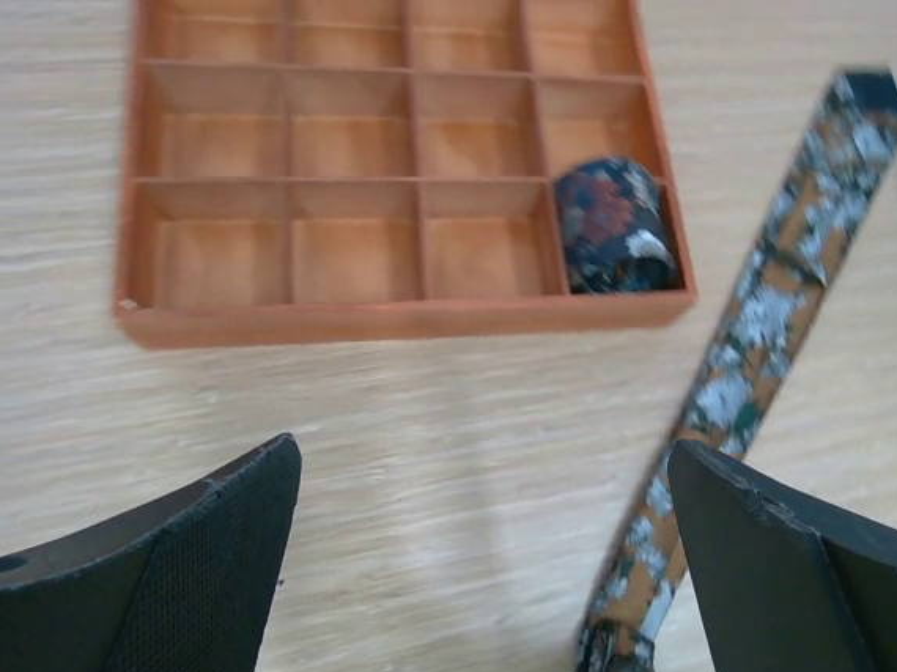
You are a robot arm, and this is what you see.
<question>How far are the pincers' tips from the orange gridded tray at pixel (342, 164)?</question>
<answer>0.344 m</answer>
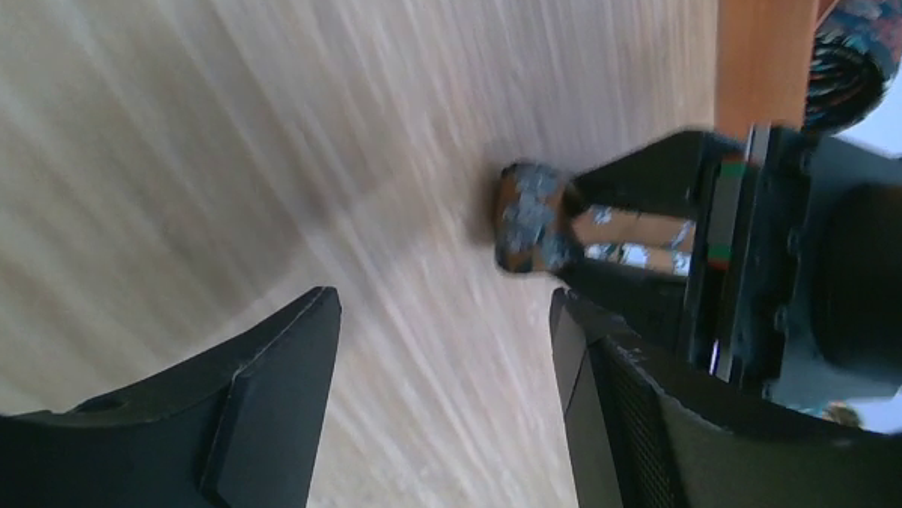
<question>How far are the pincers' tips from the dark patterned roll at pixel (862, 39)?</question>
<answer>0.289 m</answer>
